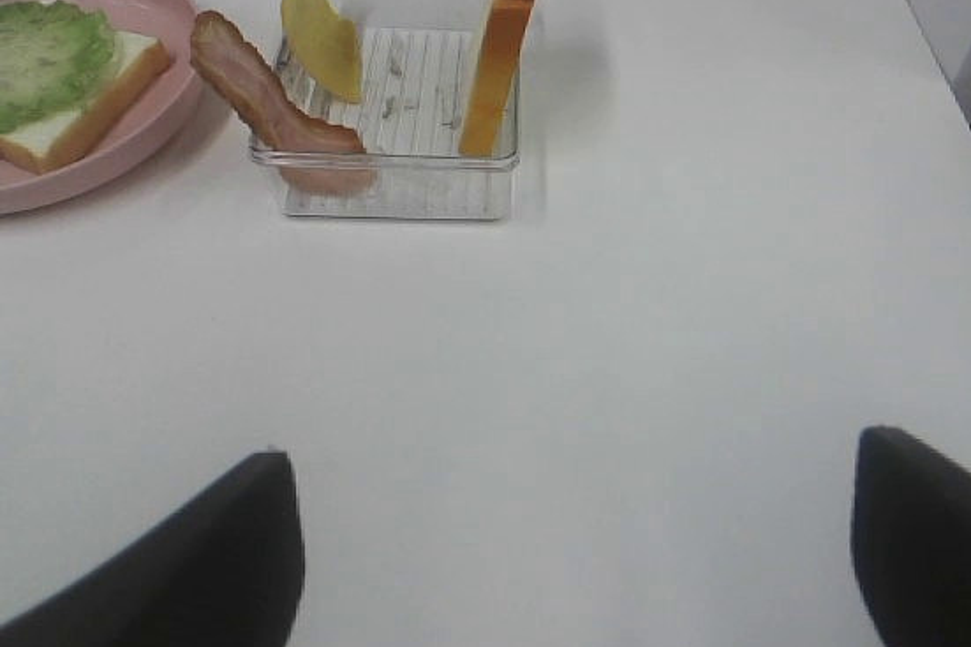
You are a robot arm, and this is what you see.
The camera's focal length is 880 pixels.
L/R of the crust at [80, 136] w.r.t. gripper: Left
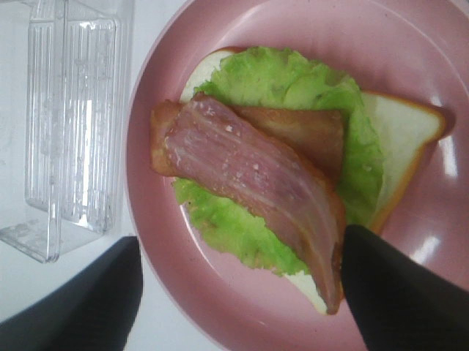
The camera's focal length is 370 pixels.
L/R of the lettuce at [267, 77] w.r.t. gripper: Right
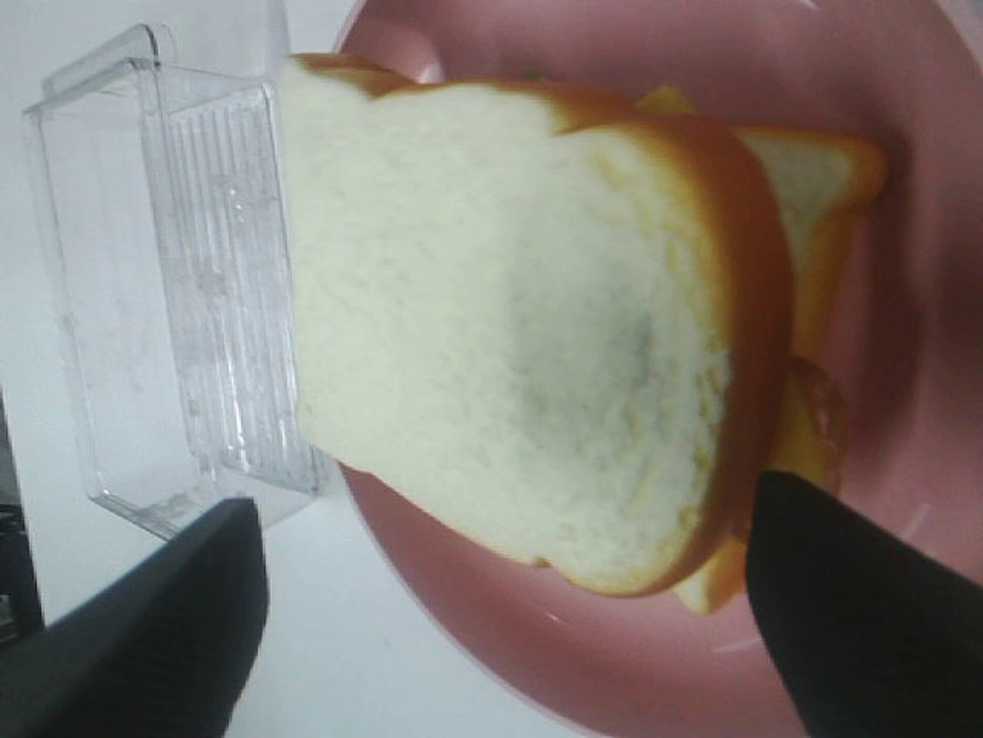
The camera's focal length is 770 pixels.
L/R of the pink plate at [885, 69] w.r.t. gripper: Right
